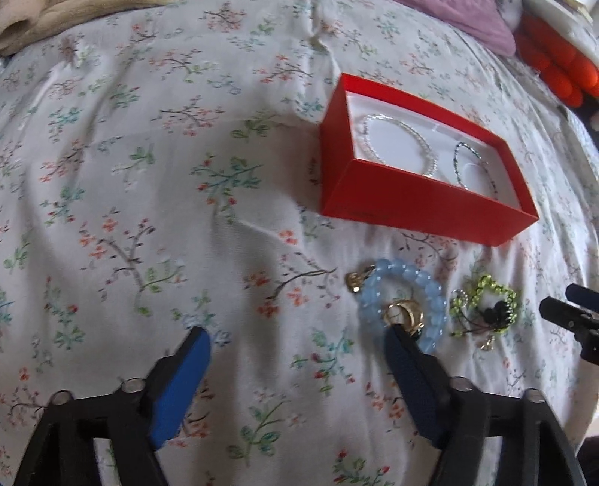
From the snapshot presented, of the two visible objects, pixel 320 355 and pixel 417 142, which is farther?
pixel 417 142

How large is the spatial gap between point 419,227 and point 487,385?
0.469 feet

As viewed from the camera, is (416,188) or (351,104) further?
(351,104)

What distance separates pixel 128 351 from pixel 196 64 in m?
0.256

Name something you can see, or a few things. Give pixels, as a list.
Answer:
- pale blue bead bracelet (403, 299)

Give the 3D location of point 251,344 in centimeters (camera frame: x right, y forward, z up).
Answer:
(-2.7, 14.1, -5.0)

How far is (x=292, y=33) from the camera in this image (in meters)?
0.263

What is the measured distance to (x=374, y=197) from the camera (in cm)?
16.2

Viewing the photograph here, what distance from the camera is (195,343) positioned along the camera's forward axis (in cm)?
9.5

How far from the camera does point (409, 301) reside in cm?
17.8

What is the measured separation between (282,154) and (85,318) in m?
0.174

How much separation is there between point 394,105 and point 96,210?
239 millimetres

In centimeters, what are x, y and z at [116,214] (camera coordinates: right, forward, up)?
(-12.3, 15.2, 2.5)

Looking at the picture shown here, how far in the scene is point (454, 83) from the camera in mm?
307

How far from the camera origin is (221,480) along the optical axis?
0.106 m

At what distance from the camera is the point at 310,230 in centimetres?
17.7

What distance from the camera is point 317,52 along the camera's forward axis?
253mm

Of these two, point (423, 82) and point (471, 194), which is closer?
point (471, 194)
